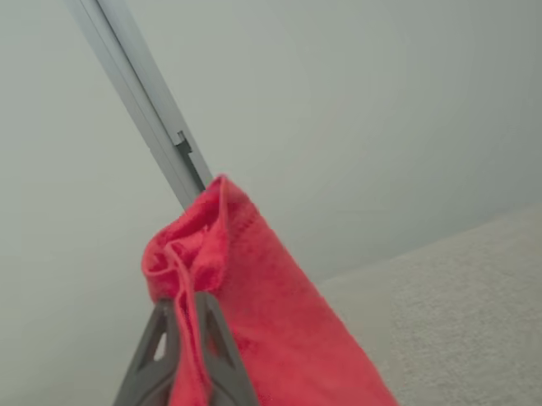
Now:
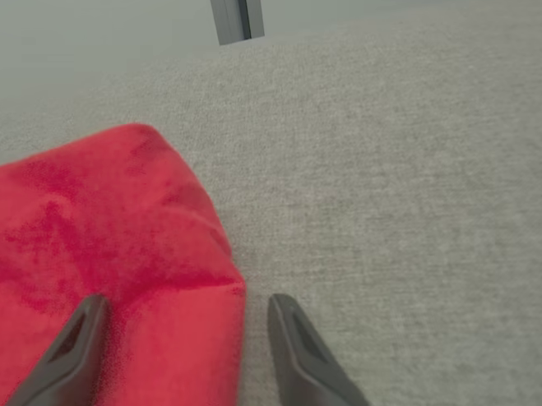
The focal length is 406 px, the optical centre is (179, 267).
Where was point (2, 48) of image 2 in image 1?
[49, 308]
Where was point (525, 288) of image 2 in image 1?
out of view
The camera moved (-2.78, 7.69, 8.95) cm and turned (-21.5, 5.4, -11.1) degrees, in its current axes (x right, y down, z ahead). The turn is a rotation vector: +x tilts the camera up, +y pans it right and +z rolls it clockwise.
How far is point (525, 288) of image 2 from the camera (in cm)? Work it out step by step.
Same point in image 1: out of view, so can't triangulate
Depth by eye ≈ 9.0 cm
